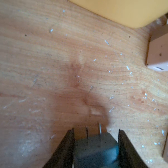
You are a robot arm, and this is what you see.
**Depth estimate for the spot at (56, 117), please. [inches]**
3.8

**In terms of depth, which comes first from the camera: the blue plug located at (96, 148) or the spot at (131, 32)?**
blue plug located at (96, 148)

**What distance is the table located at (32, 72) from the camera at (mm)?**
94

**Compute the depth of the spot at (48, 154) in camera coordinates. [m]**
0.096

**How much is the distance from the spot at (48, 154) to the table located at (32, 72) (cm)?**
7.4

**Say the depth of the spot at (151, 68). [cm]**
11.2

